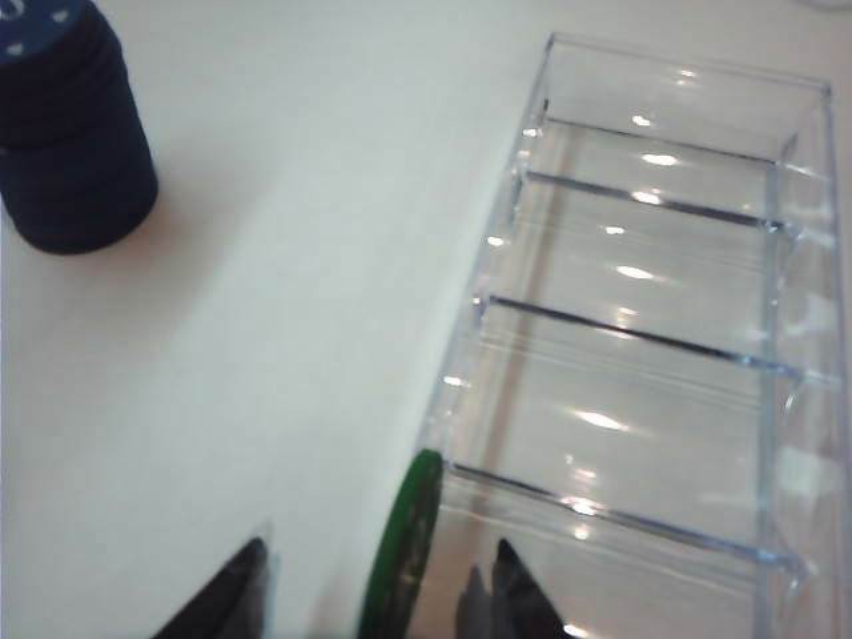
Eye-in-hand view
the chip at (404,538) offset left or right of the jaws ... 4 millimetres to the right
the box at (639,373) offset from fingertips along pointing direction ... 56 millimetres
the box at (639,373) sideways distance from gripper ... 57 millimetres to the right
